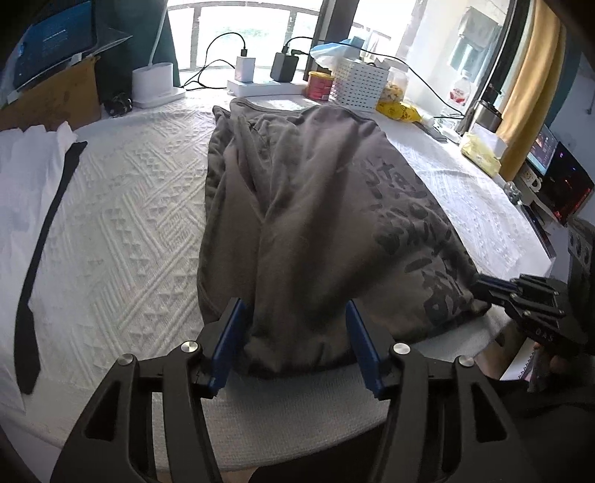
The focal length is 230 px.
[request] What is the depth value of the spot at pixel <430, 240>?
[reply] 18.6 cm
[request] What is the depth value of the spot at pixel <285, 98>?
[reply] 39.3 cm
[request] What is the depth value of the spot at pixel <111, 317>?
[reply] 10.9 cm
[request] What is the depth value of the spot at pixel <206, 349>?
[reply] 7.4 cm
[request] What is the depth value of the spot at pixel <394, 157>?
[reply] 26.6 cm
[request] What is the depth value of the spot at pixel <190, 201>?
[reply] 18.2 cm
